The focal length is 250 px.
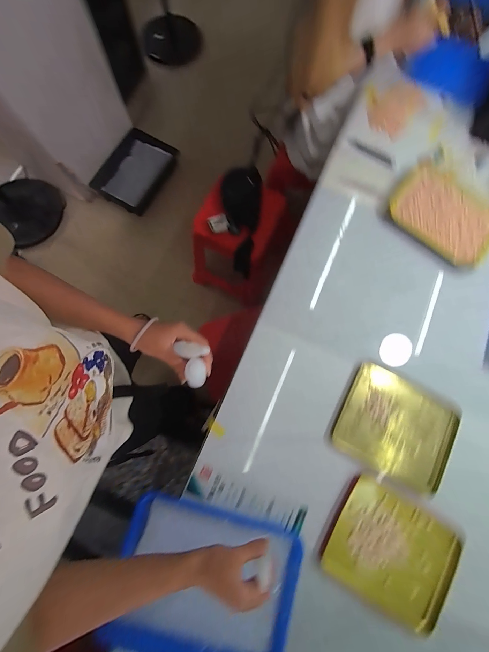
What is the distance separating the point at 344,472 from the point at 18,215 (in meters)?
1.846

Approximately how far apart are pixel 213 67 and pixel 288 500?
2.212m

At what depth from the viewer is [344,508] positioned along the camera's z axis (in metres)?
0.494

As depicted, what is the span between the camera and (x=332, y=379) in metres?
0.561

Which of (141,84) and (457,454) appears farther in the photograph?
(141,84)

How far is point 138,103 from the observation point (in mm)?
1577

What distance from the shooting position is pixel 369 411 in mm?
546

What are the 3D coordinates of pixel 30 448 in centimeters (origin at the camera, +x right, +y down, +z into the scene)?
(-18.7, 10.7, 21.7)

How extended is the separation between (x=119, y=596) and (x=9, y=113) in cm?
182.5

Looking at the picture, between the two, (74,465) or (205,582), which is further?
(205,582)

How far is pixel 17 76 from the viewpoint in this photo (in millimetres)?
1066

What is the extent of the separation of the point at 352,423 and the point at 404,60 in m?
0.909

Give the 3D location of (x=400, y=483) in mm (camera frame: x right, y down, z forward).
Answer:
(331, 332, 525)

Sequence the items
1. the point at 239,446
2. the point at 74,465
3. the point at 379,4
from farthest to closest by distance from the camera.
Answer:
the point at 379,4, the point at 239,446, the point at 74,465

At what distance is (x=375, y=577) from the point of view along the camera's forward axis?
0.482 meters

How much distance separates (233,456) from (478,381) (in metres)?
0.598

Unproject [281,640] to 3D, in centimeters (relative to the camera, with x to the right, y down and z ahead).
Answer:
(6.5, 54.7, 43.1)

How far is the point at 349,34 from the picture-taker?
587 millimetres

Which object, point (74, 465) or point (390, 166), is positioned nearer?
point (74, 465)

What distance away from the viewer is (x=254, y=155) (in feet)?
2.994

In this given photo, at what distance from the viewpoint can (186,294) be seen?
1.306 metres

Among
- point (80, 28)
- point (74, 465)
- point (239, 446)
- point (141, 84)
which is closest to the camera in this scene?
point (74, 465)

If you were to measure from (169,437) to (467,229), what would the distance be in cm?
110.5
